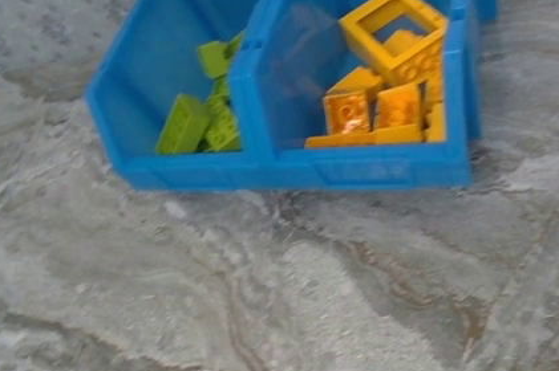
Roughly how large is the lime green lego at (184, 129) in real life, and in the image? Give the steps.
True size ≈ 4.9 cm
Opposite edges: (174, 152), (197, 100)
Size in pixels = √((197 − 174)² + (152 − 100)²) = 57 px
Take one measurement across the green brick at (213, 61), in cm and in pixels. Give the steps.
True size ≈ 3.2 cm
Opposite edges: (212, 43), (215, 77)
Size in pixels = √((215 − 212)² + (77 − 43)²) = 34 px
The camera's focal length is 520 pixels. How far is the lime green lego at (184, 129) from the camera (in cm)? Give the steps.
Depth = focal length × true size ÷ size in pixels = 520 × 4.9 ÷ 57 = 44.7 cm
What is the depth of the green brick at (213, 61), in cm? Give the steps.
Depth = focal length × true size ÷ size in pixels = 520 × 3.2 ÷ 34 = 48.9 cm
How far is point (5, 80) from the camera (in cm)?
74.0
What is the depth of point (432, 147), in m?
0.342
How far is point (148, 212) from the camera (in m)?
0.497
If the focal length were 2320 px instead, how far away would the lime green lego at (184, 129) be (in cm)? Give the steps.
Depth = focal length × true size ÷ size in pixels = 2320 × 4.9 ÷ 57 = 199.4 cm
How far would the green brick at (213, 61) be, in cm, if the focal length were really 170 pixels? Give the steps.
Depth = focal length × true size ÷ size in pixels = 170 × 3.2 ÷ 34 = 16.0 cm
